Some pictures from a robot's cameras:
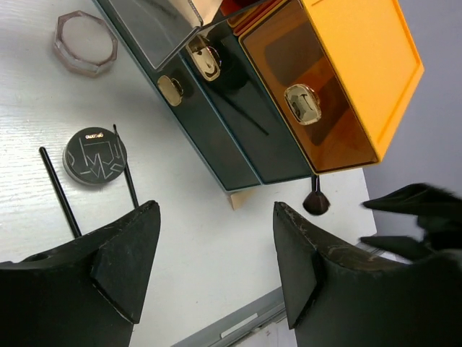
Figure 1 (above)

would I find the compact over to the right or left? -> left
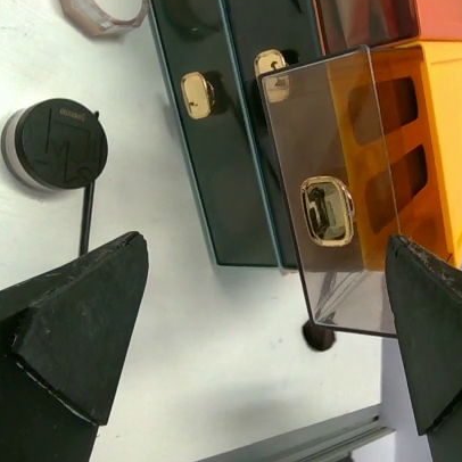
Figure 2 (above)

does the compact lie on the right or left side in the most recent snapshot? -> left
